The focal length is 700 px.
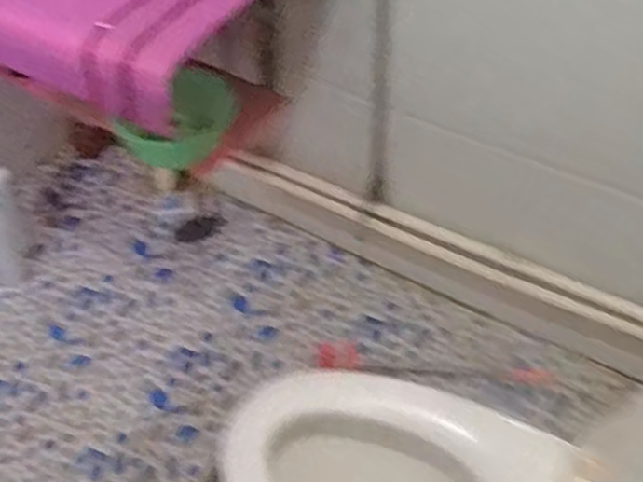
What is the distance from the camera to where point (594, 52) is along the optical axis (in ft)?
4.329

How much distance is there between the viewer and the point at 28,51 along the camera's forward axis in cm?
153.6

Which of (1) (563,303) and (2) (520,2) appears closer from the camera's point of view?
(2) (520,2)

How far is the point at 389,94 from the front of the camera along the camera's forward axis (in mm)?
1411

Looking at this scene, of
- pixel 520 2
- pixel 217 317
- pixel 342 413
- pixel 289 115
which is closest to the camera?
pixel 342 413

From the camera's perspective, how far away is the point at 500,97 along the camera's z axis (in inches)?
55.13

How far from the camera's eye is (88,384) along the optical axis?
4.799ft

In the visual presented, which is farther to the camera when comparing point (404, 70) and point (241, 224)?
point (241, 224)

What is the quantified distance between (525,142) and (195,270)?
0.779 metres

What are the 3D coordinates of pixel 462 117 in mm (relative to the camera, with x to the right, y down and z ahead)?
(264, -231, 1431)

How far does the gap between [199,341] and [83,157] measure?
0.706 m

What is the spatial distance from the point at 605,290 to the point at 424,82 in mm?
551

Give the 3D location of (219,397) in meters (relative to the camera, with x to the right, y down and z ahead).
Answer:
(-0.217, 0.333, 1.453)

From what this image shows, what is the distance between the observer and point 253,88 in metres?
1.396

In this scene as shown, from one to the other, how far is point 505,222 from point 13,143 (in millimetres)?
1195

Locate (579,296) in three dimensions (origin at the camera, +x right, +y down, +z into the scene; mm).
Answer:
(519, 121, 1524)

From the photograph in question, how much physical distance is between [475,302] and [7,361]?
3.507 ft

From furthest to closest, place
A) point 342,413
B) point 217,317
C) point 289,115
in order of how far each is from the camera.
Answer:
point 217,317 > point 289,115 > point 342,413

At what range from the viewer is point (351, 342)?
1.584 metres

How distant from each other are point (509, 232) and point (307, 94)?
1.660 ft

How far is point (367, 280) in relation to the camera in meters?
1.678

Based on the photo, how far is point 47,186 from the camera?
181.1 centimetres

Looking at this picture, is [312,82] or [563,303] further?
[563,303]
